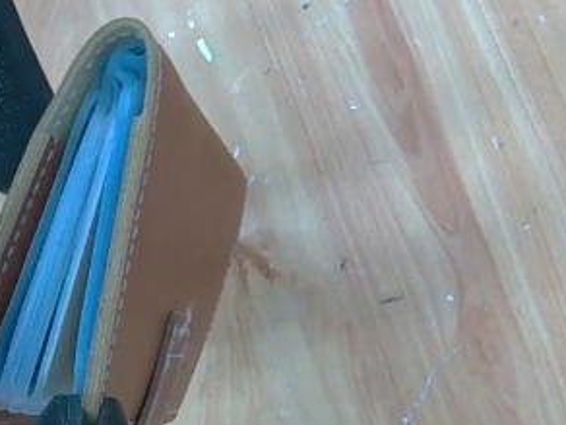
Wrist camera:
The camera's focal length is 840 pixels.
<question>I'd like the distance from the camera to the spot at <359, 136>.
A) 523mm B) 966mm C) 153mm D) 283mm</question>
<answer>D)</answer>
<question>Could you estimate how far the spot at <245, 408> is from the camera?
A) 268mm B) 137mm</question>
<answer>A)</answer>
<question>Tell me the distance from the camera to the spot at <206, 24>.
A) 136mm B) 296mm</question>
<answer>B)</answer>
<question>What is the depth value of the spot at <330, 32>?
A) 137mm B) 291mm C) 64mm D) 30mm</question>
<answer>B)</answer>
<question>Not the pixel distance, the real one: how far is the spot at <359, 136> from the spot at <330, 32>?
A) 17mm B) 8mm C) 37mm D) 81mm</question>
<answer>C)</answer>
